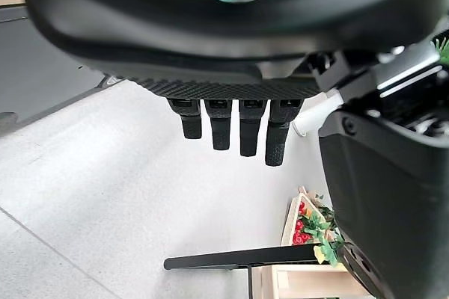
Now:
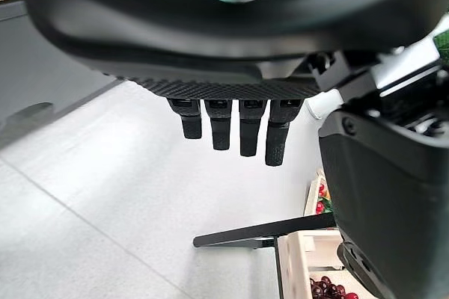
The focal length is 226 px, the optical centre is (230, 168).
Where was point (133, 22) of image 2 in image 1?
on the gripper
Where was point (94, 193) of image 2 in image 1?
[56, 210]
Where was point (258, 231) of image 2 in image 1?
[233, 257]
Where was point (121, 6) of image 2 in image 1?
on the gripper
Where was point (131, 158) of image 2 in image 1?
[102, 172]
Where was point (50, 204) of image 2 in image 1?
[3, 222]
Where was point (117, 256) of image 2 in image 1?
[76, 280]
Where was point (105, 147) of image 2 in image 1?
[74, 159]
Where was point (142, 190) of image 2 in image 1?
[111, 207]
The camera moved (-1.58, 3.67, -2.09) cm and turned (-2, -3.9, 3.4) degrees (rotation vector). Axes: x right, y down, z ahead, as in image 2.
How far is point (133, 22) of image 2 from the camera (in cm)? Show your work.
Match in image 1: it moves with the camera, so can't triangulate
Depth ~ 4.7 cm
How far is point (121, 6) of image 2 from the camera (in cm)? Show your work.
Match in image 1: it moves with the camera, so can't triangulate
Depth ~ 4.5 cm
